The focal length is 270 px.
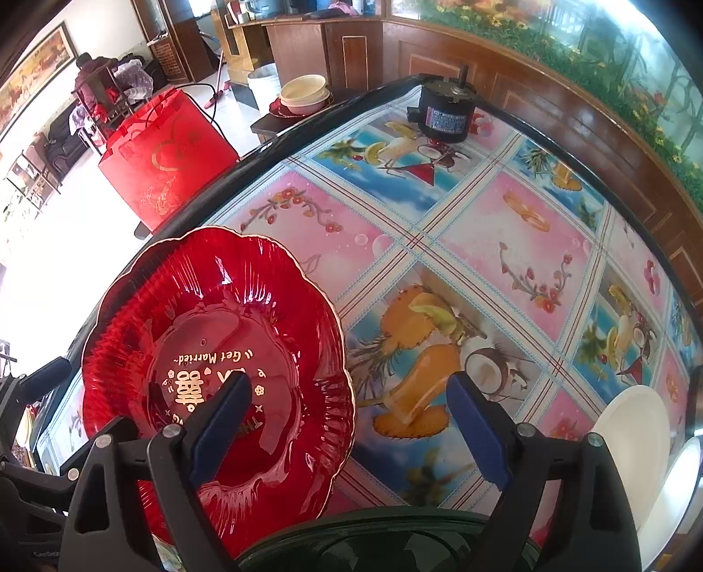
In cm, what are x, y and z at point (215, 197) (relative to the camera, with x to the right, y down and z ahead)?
(-12.9, -8.5, 22.8)

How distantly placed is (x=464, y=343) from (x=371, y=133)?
22.3 centimetres

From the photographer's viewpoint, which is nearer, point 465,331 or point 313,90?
point 465,331

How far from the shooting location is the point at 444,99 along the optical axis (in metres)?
0.20

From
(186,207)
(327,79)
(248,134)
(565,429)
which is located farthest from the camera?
(248,134)

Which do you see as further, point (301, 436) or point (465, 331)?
point (465, 331)

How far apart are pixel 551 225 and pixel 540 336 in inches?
4.42

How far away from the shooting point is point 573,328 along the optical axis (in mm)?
161

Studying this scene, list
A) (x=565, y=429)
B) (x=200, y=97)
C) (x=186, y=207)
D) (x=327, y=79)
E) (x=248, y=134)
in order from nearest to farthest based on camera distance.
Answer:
(x=565, y=429)
(x=186, y=207)
(x=327, y=79)
(x=248, y=134)
(x=200, y=97)

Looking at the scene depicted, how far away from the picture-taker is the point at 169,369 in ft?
0.54

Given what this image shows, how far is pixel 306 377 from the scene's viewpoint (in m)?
0.15

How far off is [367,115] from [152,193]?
15.93 inches

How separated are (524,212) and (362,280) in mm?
165

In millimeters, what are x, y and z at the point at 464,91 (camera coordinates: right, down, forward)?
(113, -197, 205)

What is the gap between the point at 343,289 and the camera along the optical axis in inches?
7.20

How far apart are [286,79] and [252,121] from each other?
523 mm

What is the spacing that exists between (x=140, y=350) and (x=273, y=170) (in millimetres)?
200

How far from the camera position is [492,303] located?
173 millimetres

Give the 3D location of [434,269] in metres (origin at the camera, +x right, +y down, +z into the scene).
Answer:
(0.058, -0.012, 0.186)

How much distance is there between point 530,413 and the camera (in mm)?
140

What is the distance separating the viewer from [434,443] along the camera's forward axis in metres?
0.14

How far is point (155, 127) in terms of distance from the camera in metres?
0.30

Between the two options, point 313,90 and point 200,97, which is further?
point 200,97
